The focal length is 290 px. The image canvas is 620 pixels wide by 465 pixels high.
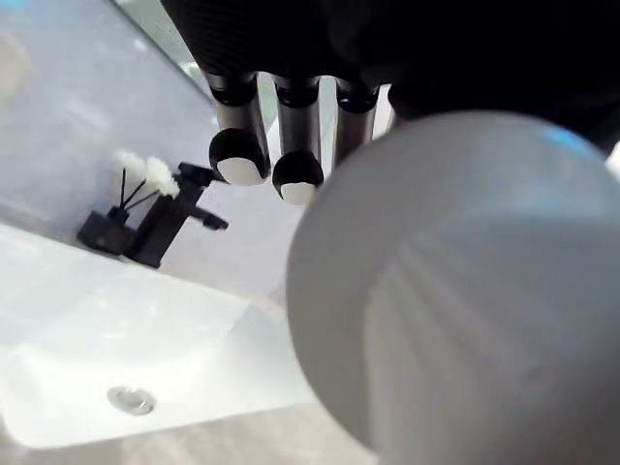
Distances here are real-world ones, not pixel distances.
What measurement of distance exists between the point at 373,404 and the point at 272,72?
0.274ft

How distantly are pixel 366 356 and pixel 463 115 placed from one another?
0.181ft

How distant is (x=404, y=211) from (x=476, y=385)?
0.116 ft

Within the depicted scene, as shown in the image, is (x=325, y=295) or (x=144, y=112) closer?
(x=325, y=295)

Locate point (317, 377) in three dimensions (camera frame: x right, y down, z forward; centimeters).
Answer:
(0.0, 3.1, 6.7)

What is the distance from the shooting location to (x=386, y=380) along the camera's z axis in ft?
0.196

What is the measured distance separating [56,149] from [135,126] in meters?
0.132

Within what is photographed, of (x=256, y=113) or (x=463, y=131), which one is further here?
(x=256, y=113)

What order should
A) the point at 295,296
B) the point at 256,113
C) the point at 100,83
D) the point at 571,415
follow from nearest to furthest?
the point at 571,415 < the point at 295,296 < the point at 256,113 < the point at 100,83

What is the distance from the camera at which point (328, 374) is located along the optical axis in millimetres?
66

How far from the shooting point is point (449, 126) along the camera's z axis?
0.064 metres

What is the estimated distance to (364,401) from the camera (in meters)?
0.062

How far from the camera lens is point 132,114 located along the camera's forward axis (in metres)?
0.553

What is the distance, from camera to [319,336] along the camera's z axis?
0.223ft

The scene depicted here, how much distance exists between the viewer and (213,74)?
0.085 meters

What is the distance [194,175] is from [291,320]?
567mm

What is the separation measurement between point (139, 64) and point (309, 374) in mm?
675

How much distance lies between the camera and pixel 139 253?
0.516 meters

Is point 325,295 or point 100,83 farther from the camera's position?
point 100,83

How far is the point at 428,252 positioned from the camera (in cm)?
5.9

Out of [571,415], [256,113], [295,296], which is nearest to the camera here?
[571,415]

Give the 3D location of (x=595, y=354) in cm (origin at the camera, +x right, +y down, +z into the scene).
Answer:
(4.7, 1.9, 4.9)

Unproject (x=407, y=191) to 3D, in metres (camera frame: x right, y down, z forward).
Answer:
(0.019, -0.011, 0.063)
